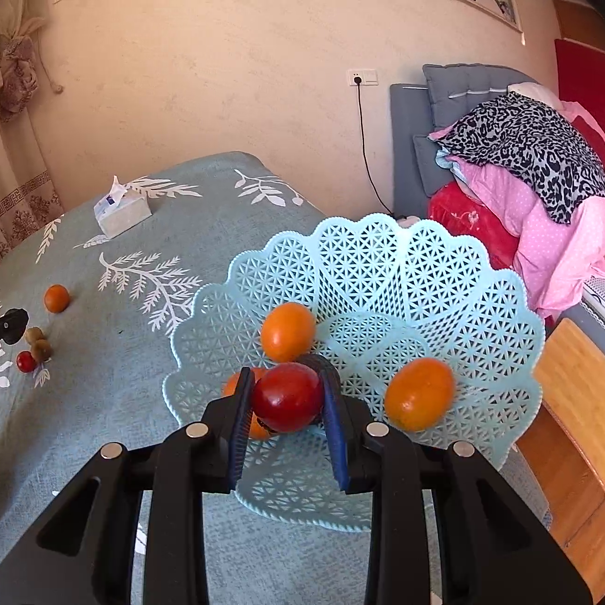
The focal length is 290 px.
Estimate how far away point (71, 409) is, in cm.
19.5
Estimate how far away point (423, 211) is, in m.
1.34
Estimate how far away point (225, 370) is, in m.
0.18
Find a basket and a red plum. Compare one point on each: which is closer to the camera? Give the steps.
Basket: at (380, 260), depth ~ 22.2 cm
Red plum: at (287, 396), depth ~ 10.2 cm
Comparison: 10.2 < 22.2
Closer to the camera: red plum
